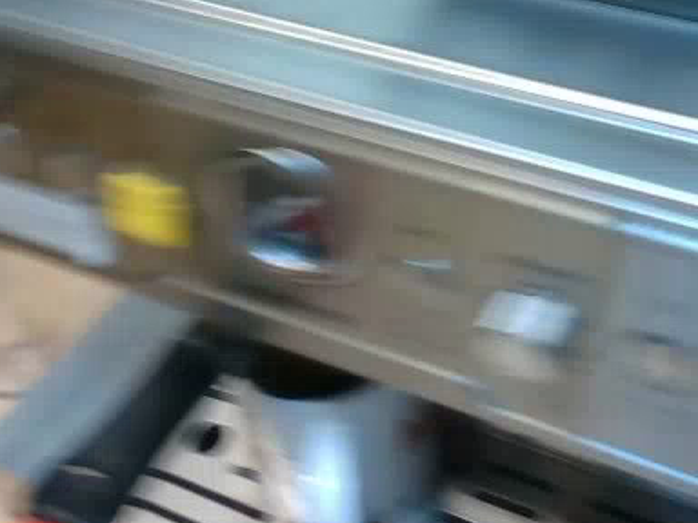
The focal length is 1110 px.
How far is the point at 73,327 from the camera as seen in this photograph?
0.678 metres

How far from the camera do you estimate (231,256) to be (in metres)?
0.313

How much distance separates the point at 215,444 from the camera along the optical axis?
539mm

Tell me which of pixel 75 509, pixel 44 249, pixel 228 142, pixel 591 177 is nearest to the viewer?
pixel 591 177

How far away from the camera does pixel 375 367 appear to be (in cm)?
31.6

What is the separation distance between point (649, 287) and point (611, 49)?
0.066 m

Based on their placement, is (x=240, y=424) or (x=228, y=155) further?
(x=240, y=424)

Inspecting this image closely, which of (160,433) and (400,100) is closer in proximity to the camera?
(400,100)

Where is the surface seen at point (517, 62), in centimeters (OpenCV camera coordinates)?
(4.2, -4.9, 27.1)

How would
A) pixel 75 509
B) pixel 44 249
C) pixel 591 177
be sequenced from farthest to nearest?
pixel 75 509 > pixel 44 249 > pixel 591 177

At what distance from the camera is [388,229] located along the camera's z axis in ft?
0.891

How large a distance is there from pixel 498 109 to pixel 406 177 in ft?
0.087

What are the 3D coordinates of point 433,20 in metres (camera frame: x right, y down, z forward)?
(0.022, -0.064, 0.291)

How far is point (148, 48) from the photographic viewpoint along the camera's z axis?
0.947 feet

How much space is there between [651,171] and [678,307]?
0.105ft

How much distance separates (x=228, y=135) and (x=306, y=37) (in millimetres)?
34

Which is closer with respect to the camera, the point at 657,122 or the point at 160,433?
the point at 657,122

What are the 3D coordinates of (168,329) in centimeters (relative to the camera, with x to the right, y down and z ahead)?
(-9.6, 3.6, 60.1)

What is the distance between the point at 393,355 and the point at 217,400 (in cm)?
26.6

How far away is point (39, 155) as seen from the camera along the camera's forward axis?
0.327m

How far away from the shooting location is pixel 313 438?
42.1 centimetres

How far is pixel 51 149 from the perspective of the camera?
32.3cm
